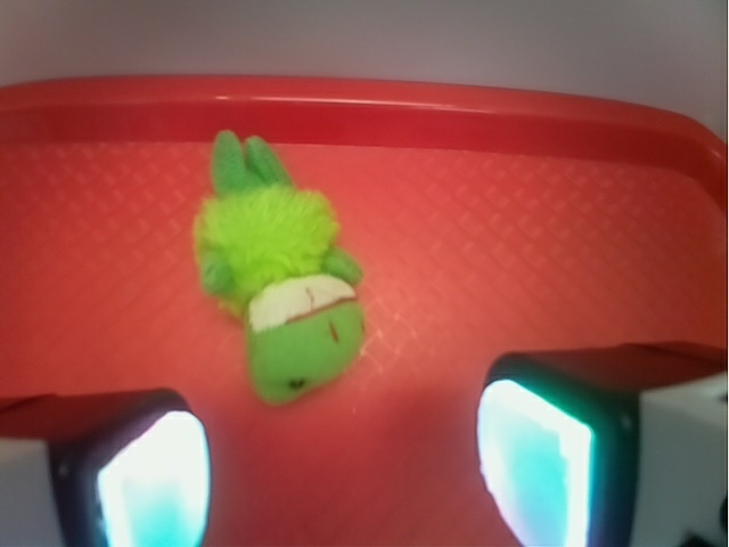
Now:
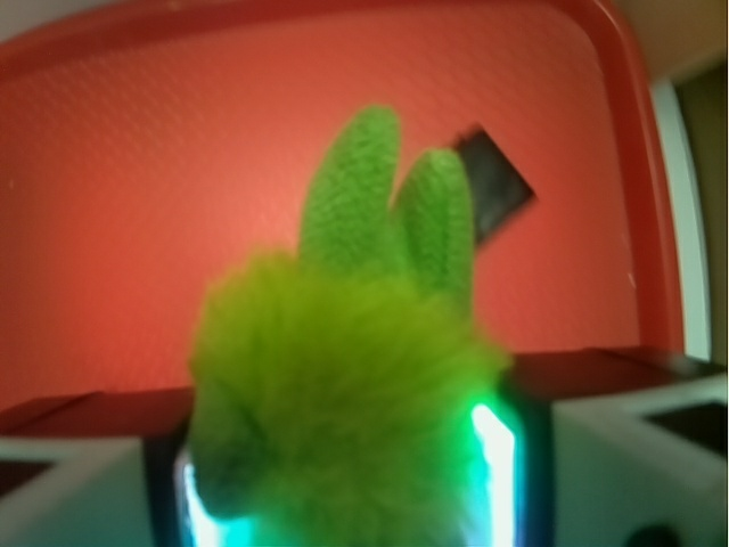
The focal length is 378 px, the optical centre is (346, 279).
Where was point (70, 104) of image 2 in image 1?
[24, 208]
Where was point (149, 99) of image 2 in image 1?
[135, 224]
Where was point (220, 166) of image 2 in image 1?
[217, 344]
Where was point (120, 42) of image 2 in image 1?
[114, 136]
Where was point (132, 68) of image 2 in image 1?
[123, 175]
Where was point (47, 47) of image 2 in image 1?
[14, 123]
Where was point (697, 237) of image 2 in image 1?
out of view
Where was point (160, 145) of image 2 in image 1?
[134, 294]
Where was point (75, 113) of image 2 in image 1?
[28, 222]
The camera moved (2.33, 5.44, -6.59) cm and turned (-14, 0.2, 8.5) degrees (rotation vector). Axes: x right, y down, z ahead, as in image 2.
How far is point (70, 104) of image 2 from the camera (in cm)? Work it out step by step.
Match in image 1: (24, 208)
Lens distortion: too large to triangulate
Depth ≈ 18.6 cm
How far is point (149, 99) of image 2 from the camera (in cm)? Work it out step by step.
Match in image 1: (135, 224)
Lens distortion: too large to triangulate
Depth ≈ 18.8 cm
